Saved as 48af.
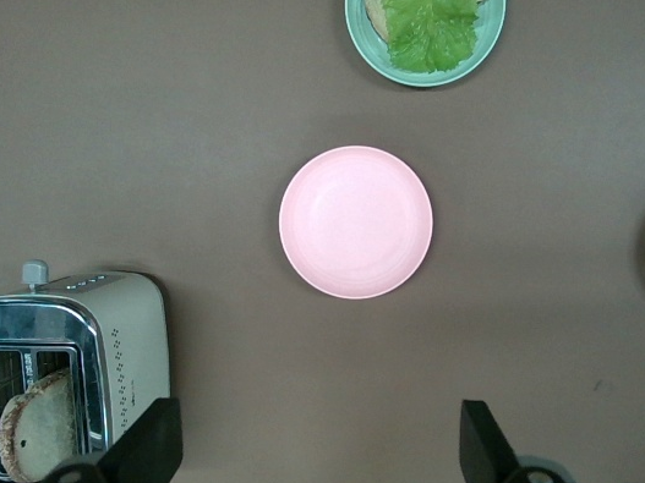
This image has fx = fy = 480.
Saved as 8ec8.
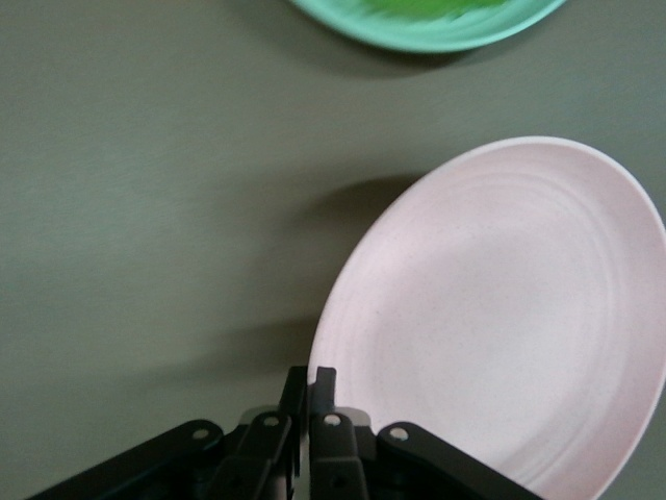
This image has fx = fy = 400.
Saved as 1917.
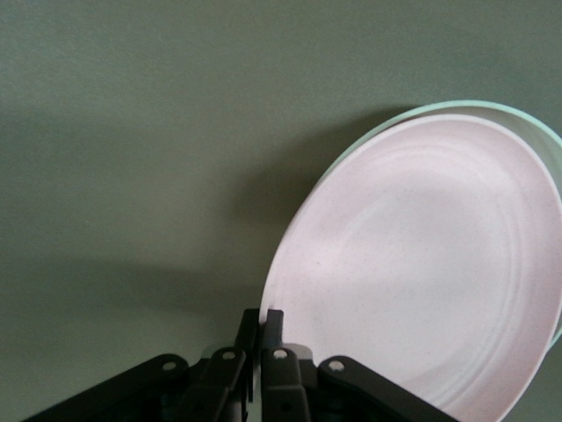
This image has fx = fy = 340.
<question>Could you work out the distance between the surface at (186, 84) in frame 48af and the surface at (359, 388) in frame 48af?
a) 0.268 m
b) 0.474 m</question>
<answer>b</answer>
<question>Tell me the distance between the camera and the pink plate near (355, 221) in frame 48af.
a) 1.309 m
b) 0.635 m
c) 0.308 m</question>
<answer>b</answer>
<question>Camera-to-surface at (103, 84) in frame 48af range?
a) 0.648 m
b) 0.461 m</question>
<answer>a</answer>
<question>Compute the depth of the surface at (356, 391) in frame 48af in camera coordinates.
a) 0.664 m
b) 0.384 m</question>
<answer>a</answer>
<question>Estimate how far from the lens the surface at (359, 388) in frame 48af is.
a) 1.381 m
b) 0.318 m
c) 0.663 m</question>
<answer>c</answer>
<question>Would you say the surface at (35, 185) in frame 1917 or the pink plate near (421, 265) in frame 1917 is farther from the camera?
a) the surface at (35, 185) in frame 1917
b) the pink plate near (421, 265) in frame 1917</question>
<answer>b</answer>
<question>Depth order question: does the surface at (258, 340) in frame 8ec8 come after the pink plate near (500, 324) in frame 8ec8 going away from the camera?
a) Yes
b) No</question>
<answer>a</answer>
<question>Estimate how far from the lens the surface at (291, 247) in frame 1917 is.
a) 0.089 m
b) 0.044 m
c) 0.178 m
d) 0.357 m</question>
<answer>c</answer>
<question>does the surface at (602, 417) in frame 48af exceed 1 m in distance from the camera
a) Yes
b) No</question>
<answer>b</answer>
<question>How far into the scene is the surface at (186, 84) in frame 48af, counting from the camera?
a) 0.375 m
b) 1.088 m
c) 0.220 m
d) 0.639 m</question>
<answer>d</answer>
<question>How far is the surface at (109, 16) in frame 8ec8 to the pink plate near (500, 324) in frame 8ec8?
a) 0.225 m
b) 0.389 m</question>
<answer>a</answer>
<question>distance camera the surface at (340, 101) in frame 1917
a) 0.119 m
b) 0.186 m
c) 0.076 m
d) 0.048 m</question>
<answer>b</answer>
